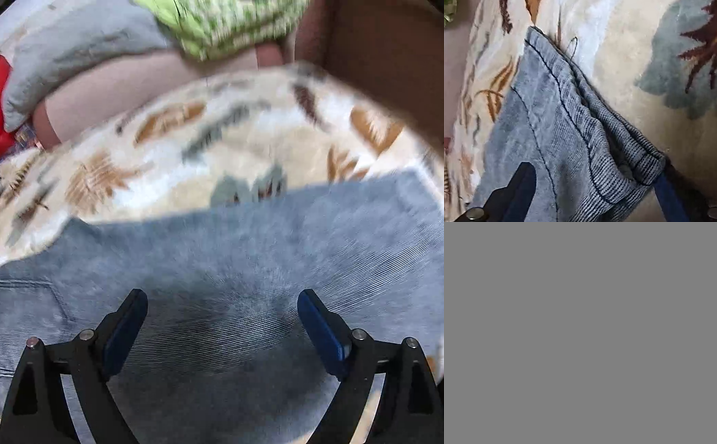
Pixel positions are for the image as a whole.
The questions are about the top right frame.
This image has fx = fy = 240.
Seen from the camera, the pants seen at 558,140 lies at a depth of 0.159 m.
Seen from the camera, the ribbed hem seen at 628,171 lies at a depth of 0.113 m.
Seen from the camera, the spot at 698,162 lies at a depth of 0.090 m.
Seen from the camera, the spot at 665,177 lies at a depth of 0.095 m.
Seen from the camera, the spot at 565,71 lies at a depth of 0.159 m.
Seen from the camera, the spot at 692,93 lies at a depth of 0.093 m.
